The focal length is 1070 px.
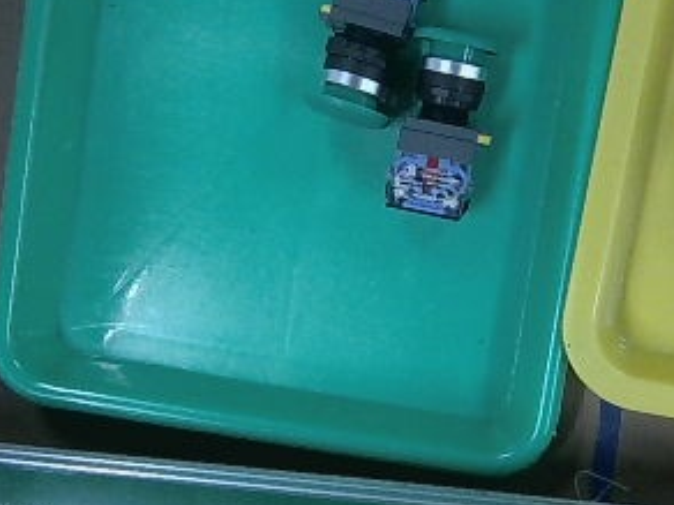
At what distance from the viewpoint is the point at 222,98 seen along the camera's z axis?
1.611 ft

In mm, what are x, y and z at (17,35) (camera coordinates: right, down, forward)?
(-142, -97, 505)

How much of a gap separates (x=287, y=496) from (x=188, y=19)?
21.5 centimetres

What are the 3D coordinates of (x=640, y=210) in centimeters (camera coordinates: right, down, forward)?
(13.5, -1.9, 46.7)

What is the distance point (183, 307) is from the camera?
499 millimetres

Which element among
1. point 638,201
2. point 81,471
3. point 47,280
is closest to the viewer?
point 81,471

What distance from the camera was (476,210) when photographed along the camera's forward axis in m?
0.478

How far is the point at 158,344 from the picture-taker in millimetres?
502

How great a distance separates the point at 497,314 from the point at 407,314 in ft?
0.134

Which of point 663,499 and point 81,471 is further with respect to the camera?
point 663,499

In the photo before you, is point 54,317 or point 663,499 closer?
point 663,499

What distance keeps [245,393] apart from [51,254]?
10.6 cm

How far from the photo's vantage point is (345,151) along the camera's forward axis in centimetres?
48.5

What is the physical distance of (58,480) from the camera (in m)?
0.436

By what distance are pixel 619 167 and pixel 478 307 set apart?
90mm

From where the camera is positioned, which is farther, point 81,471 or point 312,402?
point 312,402

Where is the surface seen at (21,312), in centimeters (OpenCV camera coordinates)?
(-13.8, 2.7, 49.1)

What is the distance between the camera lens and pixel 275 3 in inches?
19.10

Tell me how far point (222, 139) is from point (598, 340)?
0.189m

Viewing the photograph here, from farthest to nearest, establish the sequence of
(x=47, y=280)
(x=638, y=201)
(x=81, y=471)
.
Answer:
(x=47, y=280) > (x=638, y=201) > (x=81, y=471)

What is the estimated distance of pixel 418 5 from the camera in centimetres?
46.1

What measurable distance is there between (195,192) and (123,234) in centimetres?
3.8

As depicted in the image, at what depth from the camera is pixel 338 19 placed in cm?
45.4
